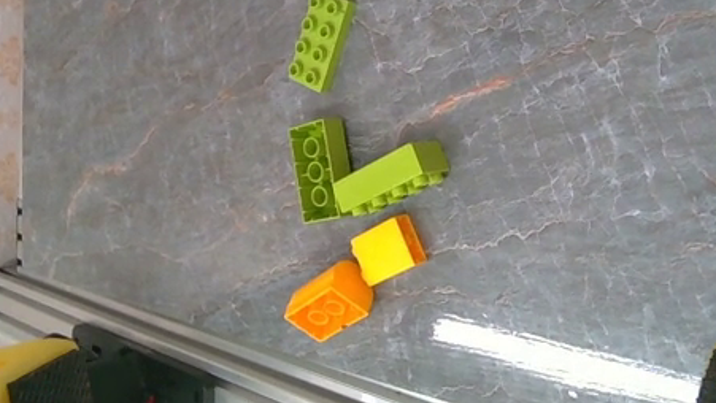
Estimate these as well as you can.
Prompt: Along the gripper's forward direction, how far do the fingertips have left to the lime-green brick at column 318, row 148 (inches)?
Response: 11.3 in

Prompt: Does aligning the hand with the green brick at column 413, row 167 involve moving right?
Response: yep

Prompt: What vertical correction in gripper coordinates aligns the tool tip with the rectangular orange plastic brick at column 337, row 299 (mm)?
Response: down 187 mm

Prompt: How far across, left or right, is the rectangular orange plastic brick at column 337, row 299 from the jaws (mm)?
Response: left 33 mm

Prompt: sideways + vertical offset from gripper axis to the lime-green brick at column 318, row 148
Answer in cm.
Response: left 4.7 cm and down 11.0 cm

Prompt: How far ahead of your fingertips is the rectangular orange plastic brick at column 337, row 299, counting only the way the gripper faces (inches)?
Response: 9.1 in

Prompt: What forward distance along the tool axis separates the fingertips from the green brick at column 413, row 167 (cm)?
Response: 23.4 cm

